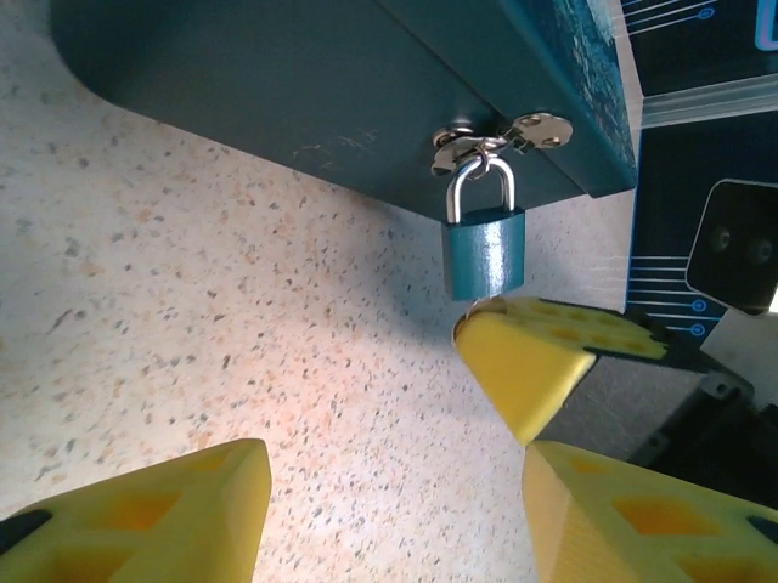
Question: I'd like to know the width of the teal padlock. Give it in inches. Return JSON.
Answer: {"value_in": 1.0}

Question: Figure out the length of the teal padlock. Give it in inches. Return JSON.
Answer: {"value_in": 1.6}

